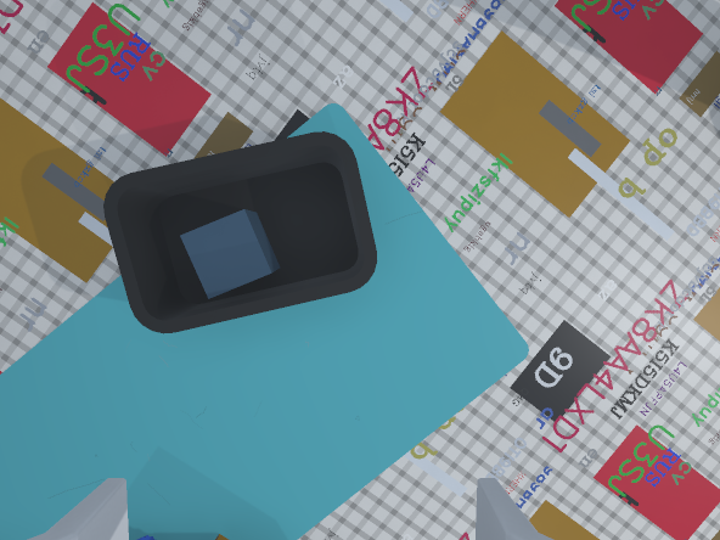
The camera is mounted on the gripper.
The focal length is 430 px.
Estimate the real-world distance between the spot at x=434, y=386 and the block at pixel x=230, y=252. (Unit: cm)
15.3 cm.
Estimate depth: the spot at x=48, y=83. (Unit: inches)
9.8 in.
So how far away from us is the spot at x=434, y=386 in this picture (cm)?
27.9 cm.
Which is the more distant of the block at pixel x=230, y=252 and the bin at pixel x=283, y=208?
The bin.
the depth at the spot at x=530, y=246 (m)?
0.275 m.
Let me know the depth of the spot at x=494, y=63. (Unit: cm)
26.4 cm.
